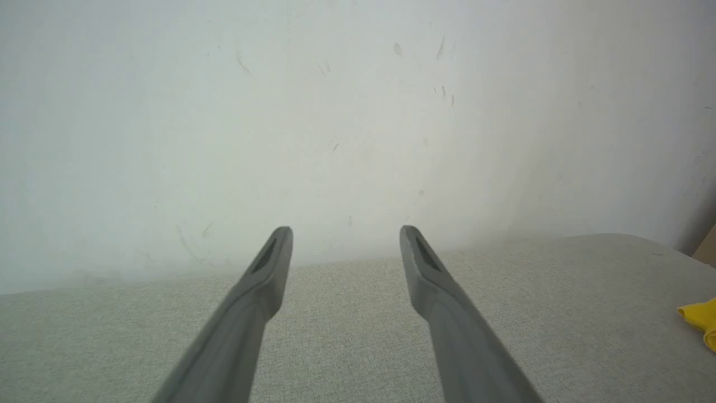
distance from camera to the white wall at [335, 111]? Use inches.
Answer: 15.8 inches.
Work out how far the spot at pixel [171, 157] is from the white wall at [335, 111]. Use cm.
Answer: 23.8 centimetres.
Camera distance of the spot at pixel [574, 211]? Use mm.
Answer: 585 millimetres.
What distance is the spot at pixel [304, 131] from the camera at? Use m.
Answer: 0.403 metres.
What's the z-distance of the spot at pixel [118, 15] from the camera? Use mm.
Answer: 308 millimetres.
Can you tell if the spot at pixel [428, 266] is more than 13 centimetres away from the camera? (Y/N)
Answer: N.
